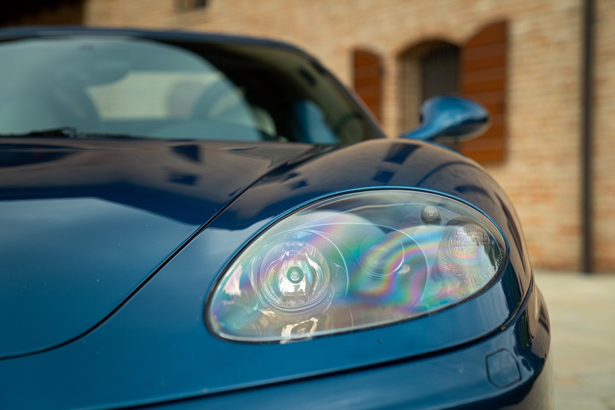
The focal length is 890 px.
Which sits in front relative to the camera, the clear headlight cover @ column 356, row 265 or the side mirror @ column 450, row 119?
clear headlight cover

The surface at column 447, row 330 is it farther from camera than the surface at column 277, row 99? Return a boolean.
False

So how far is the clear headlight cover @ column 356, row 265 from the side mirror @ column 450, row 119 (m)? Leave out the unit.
0.99

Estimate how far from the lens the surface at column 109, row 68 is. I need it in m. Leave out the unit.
2.53

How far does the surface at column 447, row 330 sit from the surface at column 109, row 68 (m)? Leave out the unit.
1.43

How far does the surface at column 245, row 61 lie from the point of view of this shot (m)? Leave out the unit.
2.61

